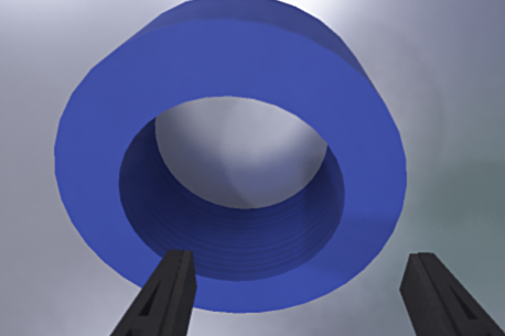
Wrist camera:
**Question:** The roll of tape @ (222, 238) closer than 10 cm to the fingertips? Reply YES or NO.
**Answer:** YES

